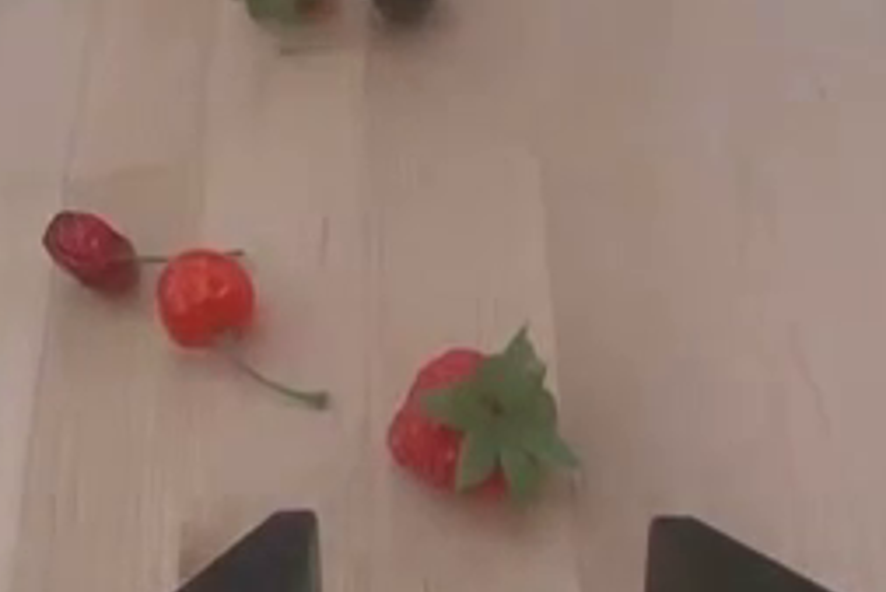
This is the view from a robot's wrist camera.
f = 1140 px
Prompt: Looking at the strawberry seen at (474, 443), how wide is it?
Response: 0.038 m.

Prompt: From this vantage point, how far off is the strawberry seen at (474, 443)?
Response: 0.238 m.

